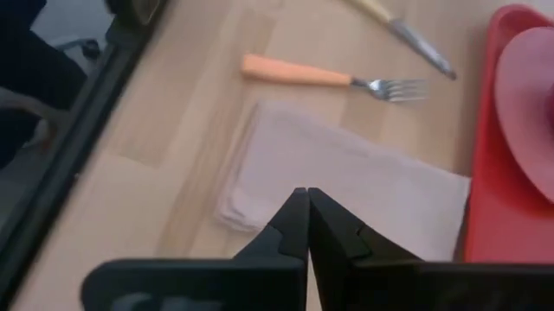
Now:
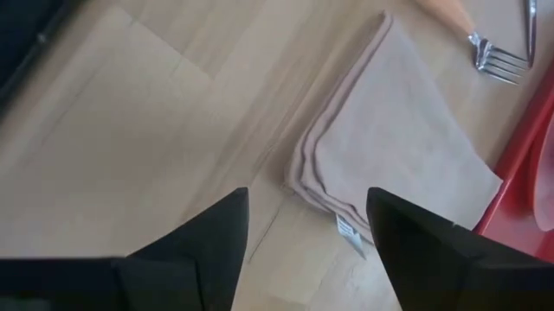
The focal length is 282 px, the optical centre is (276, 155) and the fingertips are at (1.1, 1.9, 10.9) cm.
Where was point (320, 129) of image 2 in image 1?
[232, 180]
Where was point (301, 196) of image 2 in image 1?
[227, 225]
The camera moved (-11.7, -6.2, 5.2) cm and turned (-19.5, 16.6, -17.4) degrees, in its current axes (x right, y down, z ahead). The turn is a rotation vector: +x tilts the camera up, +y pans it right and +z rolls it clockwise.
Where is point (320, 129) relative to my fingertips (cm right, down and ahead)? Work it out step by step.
Match in image 1: (232, 180)
Lens distortion: small
Without the rotation = (232, 180) rotated by (19.5, -16.6, 17.4) degrees = (148, 50)
Parallax in x = 148 − 320 = -172 px
Pixels from centre = 148 − 276 = -128 px
Depth = (focal length × move right − pixels from centre × move ahead) ÷ parallax = (282 × (-11.7) − (-128) × 5.2) ÷ (-172) = (-3299.4 − (-665.6)) ÷ (-172) = -2633.8 ÷ (-172) = 15.3 cm
Right of the camera = (x − centre x) × depth ÷ focal length = (320 − 276) × 15.3 ÷ 282 = 2.4 cm
Down from the camera = (y − centre y) × depth ÷ focal length = (129 − 155) × 15.3 ÷ 282 = -1.4 cm
From the fingertips = (right, down, depth) − fingertips = (2.4, -1.4, 15.3) − (1.1, 1.9, 10.9) = (1.3, -3.3, 4.4) cm
Would closing now pinch that exact spot? no
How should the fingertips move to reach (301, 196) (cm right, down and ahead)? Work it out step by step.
Match in image 1: (227, 225)
Lens distortion: small
Without the rotation = (227, 225) rotated by (19.5, -16.6, 17.4) degrees = (132, 98)
Parallax in x = 132 − 301 = -169 px
Pixels from centre = 132 − 276 = -144 px
Depth = (focal length × move right − pixels from centre × move ahead) ÷ parallax = (282 × (-11.7) − (-144) × 5.2) ÷ (-169) = (-3299.4 − (-748.8)) ÷ (-169) = -2550.6 ÷ (-169) = 15.1 cm
Right of the camera = (x − centre x) × depth ÷ focal length = (301 − 276) × 15.1 ÷ 282 = 1.3 cm
Down from the camera = (y − centre y) × depth ÷ focal length = (196 − 155) × 15.1 ÷ 282 = 2.2 cm
From the fingertips = (right, down, depth) − fingertips = (1.3, 2.2, 15.1) − (1.1, 1.9, 10.9) = (0.2, 0.3, 4.2) cm
Would closing now pinch that exact spot? no
